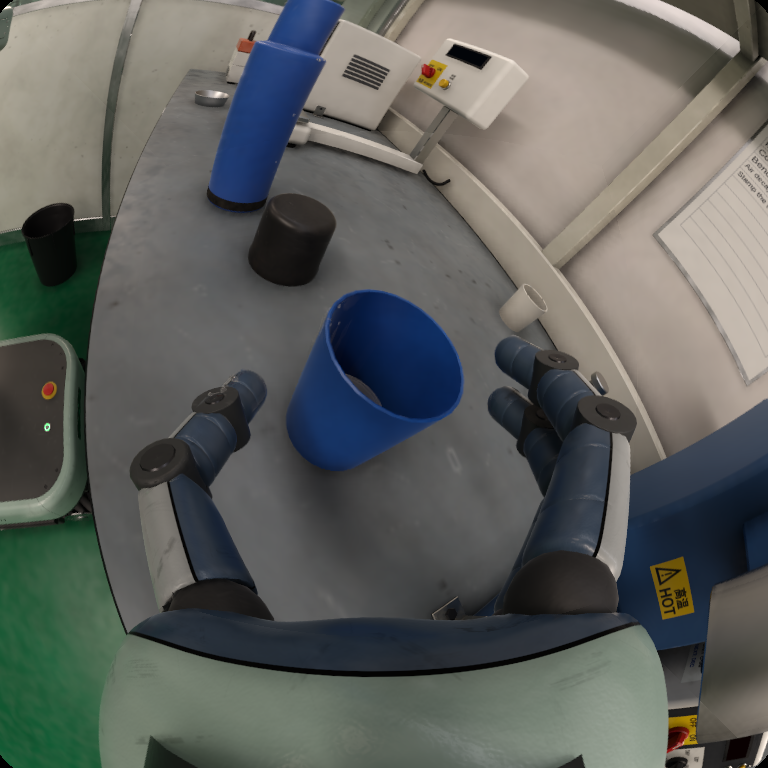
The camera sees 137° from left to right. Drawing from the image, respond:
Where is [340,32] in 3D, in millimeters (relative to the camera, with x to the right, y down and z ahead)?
(-109, -882, 452)

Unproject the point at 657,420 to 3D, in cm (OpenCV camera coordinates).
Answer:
(48.6, 6.5, 42.5)

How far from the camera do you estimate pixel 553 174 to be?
0.507m

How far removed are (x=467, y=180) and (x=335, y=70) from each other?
48.7 cm

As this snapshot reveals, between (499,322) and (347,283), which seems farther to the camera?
(499,322)

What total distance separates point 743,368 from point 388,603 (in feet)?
1.993

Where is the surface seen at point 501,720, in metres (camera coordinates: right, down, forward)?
(0.010, 0.030, 0.016)

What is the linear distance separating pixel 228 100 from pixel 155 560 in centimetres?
92.7

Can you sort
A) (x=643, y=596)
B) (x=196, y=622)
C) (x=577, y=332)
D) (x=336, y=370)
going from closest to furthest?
(x=196, y=622)
(x=336, y=370)
(x=643, y=596)
(x=577, y=332)

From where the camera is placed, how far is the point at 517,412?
0.382ft

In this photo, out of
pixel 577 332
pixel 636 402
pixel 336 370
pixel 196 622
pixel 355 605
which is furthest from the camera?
pixel 577 332

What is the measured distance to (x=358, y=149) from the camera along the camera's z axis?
56.2cm

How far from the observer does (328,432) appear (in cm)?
17.2

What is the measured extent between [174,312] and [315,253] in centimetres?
13.3

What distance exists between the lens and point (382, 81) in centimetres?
62.6

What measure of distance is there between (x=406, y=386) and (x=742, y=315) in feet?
1.866

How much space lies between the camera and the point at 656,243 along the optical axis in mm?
381

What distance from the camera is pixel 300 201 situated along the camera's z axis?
0.258 metres

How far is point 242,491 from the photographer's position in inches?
7.13

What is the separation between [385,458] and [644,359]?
0.508 m

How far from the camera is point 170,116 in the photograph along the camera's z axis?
0.362m

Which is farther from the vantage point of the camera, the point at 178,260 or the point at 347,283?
the point at 347,283
